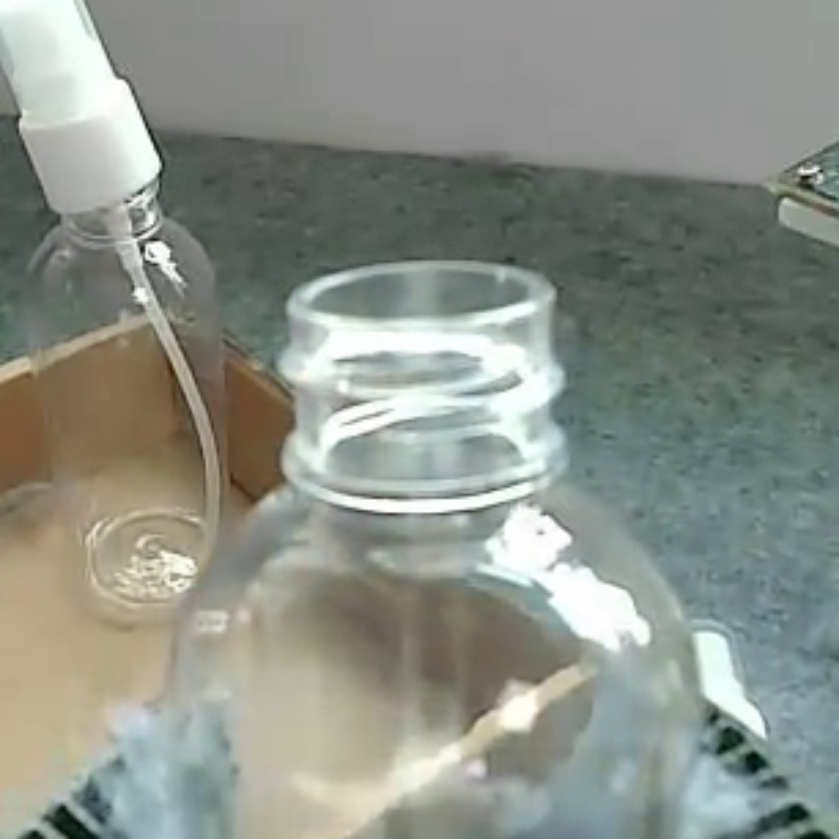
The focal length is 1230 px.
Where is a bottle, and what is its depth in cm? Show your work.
Location: (124, 333)
Endpoints: (28, 296), (210, 268)
Size in pixels = √((210 − 28)² + (296 − 268)²) = 184 px
Real size ≈ 3.8 cm
Depth = focal length × real size ÷ size in pixels = 1230 × 3.8 ÷ 184 = 25.4 cm
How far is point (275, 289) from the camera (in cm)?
40.2
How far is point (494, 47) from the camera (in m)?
0.432
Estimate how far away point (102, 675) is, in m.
0.289
